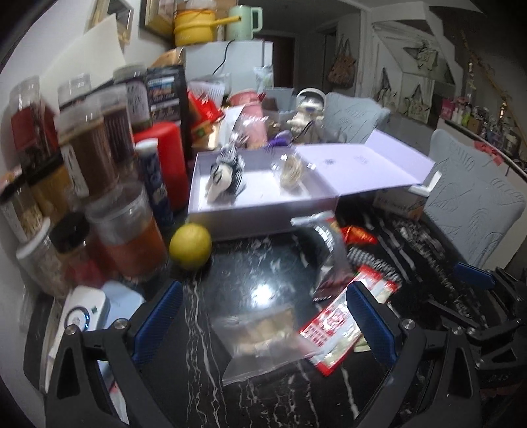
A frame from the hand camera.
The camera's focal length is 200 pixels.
Width across the yellow fruit, please. (in metres) Answer: 0.052
